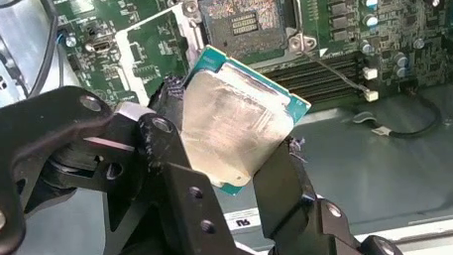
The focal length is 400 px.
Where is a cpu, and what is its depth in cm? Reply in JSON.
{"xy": [237, 129], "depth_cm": 14.7}
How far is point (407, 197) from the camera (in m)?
0.246
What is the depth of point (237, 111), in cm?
14.3
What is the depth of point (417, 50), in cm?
30.6
